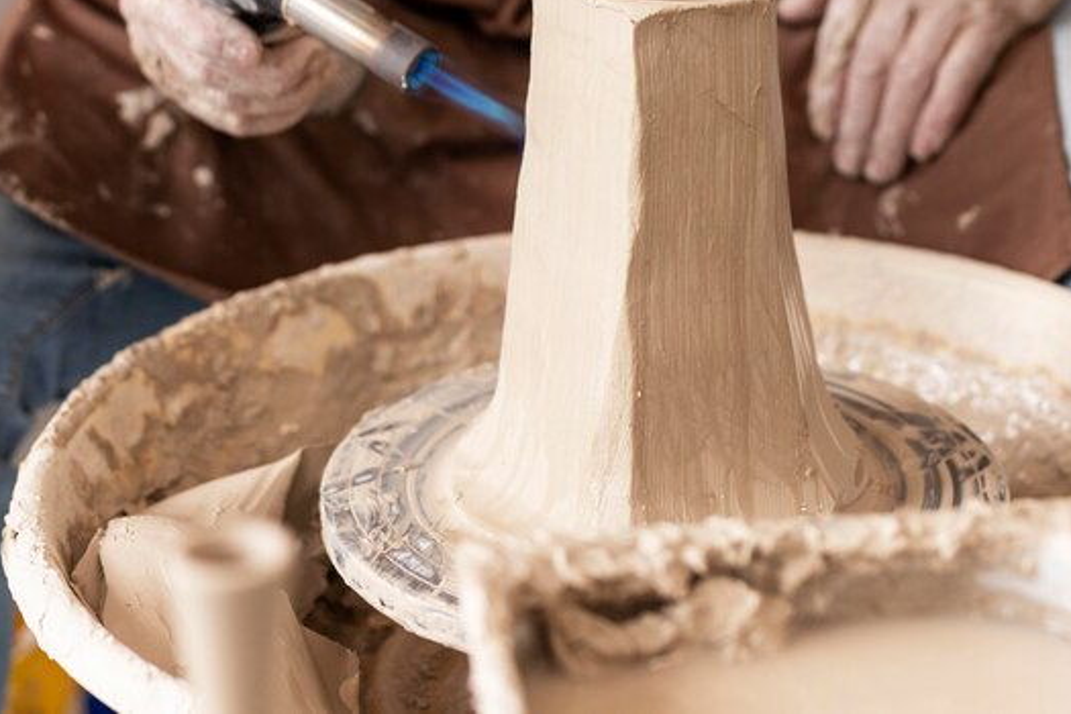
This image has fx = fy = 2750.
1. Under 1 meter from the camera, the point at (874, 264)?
no
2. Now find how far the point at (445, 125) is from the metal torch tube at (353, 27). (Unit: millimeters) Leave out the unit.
290
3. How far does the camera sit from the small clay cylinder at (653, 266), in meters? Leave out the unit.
1.148
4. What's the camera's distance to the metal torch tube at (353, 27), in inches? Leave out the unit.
49.3
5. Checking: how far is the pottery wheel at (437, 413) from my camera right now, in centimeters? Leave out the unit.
127.6
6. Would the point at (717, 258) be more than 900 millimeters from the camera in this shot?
yes
